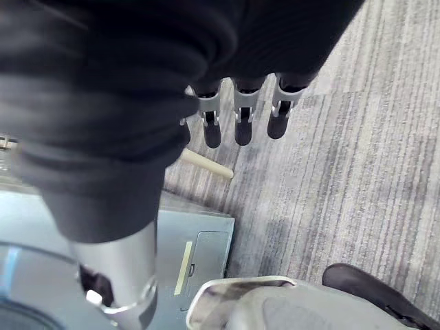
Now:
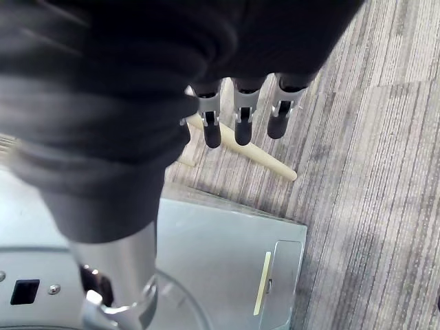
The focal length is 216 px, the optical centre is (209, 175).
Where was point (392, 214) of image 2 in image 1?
[296, 208]
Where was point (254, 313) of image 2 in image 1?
[175, 293]
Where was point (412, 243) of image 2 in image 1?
[308, 231]
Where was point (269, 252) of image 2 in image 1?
[190, 242]
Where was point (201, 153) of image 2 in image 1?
hidden
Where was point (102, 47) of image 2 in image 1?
on the gripper
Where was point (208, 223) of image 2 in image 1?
hidden
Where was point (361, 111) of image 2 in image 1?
hidden
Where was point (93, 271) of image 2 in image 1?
on the gripper
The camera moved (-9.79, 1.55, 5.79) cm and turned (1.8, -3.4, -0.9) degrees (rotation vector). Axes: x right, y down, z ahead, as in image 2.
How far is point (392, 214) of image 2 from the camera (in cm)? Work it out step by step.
Match in image 1: (296, 208)
Lens distortion: small
Corrected for the turn = (296, 208) rotated by (-1.8, 3.4, 0.9) degrees = (311, 217)
Disparity in x = 311 - 392 = -81 px
Pixels from centre = 311 - 209 = 102 px
Depth = (focal length * move right - pixels from centre * move ahead) / disparity = (216 * (-9.79) - 102 * 5.79) / (-81) = (-2114.64 - 590.58) / (-81) = -2705.22 / (-81) = 33.4 cm
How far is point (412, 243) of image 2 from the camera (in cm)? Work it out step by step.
Match in image 1: (308, 231)
Lens distortion: small
Corrected for the turn = (308, 231) rotated by (-1.8, 3.4, 0.9) degrees = (324, 242)
Disparity in x = 324 - 412 = -88 px
Pixels from centre = 324 - 209 = 115 px
Depth = (focal length * move right - pixels from centre * move ahead) / disparity = (216 * (-9.79) - 115 * 5.79) / (-88) = (-2114.64 - 665.85) / (-88) = -2780.49 / (-88) = 31.6 cm
